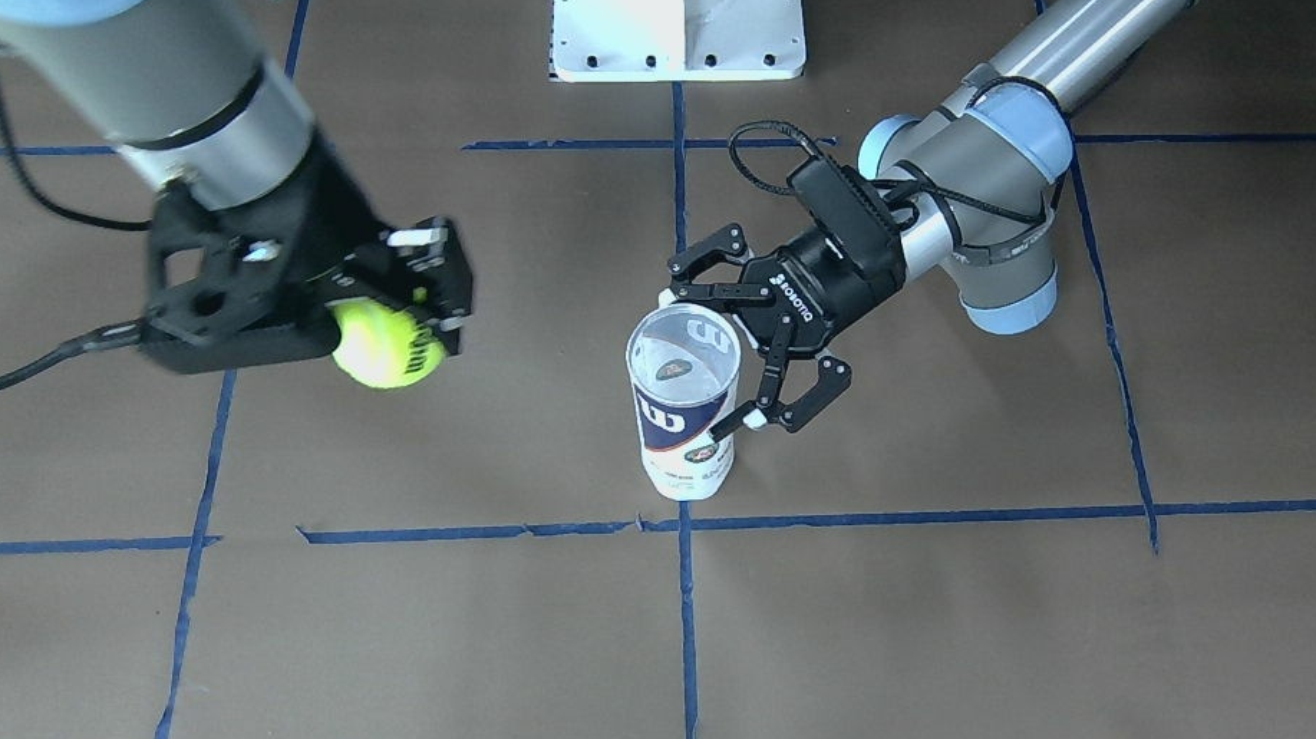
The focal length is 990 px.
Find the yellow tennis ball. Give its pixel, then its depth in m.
(381, 346), 0.569 m
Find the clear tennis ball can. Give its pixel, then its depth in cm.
(685, 359), 75.6 cm
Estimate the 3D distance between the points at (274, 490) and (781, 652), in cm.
44.4
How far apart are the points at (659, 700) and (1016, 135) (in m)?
0.50
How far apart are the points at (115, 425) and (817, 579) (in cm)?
61.3
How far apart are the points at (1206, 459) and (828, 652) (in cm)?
38.3
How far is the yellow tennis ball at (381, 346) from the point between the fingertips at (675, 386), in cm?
20.2
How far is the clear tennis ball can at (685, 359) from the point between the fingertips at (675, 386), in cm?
6.8
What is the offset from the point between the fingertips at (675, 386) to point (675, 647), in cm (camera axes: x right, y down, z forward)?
-0.8, 20.7, 10.1
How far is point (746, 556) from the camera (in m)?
0.82
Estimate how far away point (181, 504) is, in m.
0.82
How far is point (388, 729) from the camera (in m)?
0.76
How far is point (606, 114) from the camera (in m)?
1.01
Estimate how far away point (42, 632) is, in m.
0.78
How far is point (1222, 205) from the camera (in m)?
1.00
